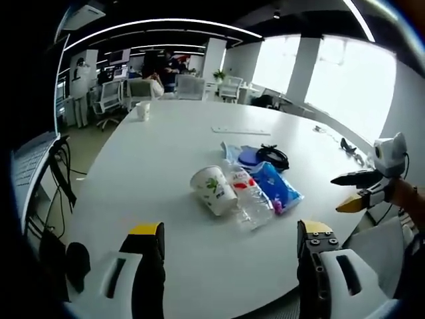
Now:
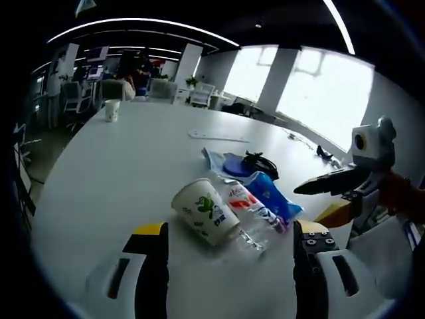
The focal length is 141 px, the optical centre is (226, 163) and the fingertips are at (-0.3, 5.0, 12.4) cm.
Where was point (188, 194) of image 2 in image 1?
[201, 176]
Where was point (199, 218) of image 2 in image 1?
[207, 193]
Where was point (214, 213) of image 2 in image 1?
[217, 189]
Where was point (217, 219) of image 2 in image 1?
[218, 194]
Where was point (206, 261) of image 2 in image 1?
[210, 226]
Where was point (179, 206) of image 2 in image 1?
[194, 184]
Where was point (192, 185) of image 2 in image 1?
[204, 169]
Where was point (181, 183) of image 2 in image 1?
[198, 168]
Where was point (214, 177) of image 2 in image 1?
[227, 165]
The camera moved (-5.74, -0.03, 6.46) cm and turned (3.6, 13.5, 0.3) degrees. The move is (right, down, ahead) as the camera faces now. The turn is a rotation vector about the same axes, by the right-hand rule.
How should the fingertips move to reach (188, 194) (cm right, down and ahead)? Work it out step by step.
Match in image 1: (201, 176)
Lens distortion: small
Without the rotation = (201, 176) rotated by (-3.6, -13.5, -0.3) degrees = (164, 187)
Parallax in x = 164 - 188 = -24 px
Pixels from centre = 164 - 226 = -62 px
Depth = (focal length * move right - pixels from centre * move ahead) / parallax = (141 * (-5.74) - (-62) * 6.46) / (-24) = (-809.34 - (-400.52)) / (-24) = -408.82 / (-24) = 17.0 cm
Right of the camera ≈ -4.7 cm
Down from the camera ≈ 3.9 cm
From the fingertips = (right, down, depth) - fingertips = (-4.7, 3.9, 17.0) - (-0.3, 5.0, 12.4) = (-4.4, -1.1, 4.6) cm
Would the fingertips close on that exact spot? no
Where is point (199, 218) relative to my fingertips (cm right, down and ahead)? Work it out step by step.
Match in image 1: (207, 193)
Lens distortion: small
Without the rotation = (207, 193) rotated by (-3.6, -13.5, -0.3) degrees = (171, 205)
Parallax in x = 171 - 199 = -28 px
Pixels from centre = 171 - 226 = -55 px
Depth = (focal length * move right - pixels from centre * move ahead) / parallax = (141 * (-5.74) - (-55) * 6.46) / (-28) = (-809.34 - (-355.3)) / (-28) = -454.04 / (-28) = 16.2 cm
Right of the camera ≈ -3.3 cm
Down from the camera ≈ 6.8 cm
From the fingertips = (right, down, depth) - fingertips = (-3.3, 6.8, 16.2) - (-0.3, 5.0, 12.4) = (-3.0, 1.8, 3.8) cm
Would the fingertips close on that exact spot? no
